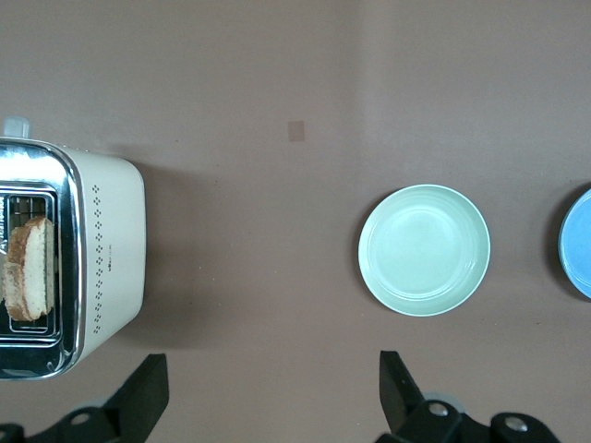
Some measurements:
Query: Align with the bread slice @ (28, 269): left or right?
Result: left
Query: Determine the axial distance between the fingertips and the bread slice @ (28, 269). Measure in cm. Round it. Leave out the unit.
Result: 16
